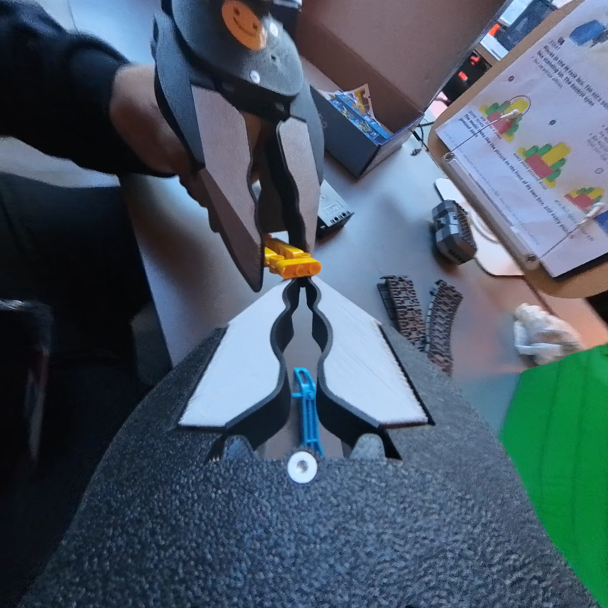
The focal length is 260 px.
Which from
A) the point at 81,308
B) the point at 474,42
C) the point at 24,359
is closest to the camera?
the point at 24,359

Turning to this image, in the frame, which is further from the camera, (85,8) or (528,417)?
(85,8)

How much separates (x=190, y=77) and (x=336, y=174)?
0.983ft

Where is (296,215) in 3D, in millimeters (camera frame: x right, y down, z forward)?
(-4, -53, 151)

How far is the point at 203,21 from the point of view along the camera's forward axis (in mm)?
124

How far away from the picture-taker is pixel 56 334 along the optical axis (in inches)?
10.12

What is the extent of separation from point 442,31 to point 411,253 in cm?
41.2

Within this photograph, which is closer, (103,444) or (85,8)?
(103,444)

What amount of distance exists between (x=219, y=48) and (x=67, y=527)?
1.080 ft

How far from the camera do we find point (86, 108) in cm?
17.8

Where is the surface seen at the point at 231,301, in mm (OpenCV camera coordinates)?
(-65, -2, 229)

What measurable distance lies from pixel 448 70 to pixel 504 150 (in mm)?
216

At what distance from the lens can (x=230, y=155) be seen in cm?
12.7

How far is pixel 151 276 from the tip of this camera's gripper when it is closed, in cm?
13.8

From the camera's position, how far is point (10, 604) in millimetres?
166

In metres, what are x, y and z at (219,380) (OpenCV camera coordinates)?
(-0.025, 0.022, 0.075)

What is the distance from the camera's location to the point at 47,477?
199 mm

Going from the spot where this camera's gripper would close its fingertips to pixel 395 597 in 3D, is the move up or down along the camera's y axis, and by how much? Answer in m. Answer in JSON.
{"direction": "down", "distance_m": 0.057}

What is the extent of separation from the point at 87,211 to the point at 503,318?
23.82 inches

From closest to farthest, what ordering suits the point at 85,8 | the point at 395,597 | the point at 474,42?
the point at 395,597
the point at 85,8
the point at 474,42

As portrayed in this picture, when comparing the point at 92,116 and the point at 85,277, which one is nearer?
the point at 92,116

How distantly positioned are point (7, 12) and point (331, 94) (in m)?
0.444

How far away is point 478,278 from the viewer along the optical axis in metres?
0.423

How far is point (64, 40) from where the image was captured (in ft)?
0.561

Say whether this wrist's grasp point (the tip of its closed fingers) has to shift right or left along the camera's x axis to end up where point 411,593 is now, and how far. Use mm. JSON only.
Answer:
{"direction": "right", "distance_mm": 16}

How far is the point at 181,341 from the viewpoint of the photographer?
0.649ft

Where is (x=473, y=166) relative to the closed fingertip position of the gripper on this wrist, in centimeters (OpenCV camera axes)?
(25.6, -19.3, 23.3)
